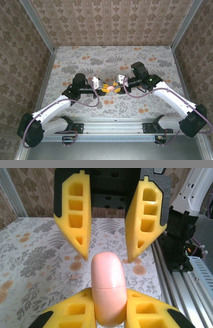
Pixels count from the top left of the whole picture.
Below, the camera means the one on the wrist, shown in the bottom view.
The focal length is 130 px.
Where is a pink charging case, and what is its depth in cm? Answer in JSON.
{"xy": [108, 291], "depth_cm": 6.8}
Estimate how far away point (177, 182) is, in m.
0.60
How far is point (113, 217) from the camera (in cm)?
73.5
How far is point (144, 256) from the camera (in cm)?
44.5
